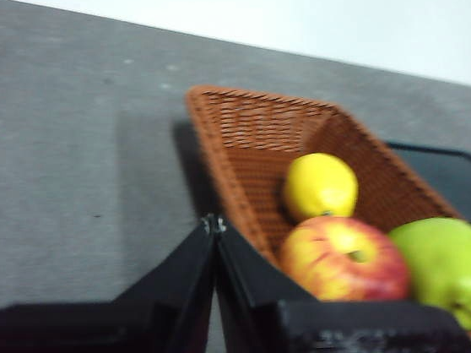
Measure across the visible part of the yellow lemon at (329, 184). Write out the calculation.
Real size ≈ 6.0 cm
Edges: (283, 189), (357, 182)
Size in the image = sqrt((357 - 283)^2 + (189 - 182)^2) = 74 px
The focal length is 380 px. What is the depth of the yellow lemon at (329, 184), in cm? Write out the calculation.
Distance from the camera = focal length * real size / size in the image = 380 * 6.0 / 74 = 30.8 cm
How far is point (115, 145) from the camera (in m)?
0.372
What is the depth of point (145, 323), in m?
0.053
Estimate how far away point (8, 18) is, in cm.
57.6
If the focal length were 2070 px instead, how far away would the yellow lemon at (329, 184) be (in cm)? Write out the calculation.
Distance from the camera = focal length * real size / size in the image = 2070 * 6.0 / 74 = 167.8 cm
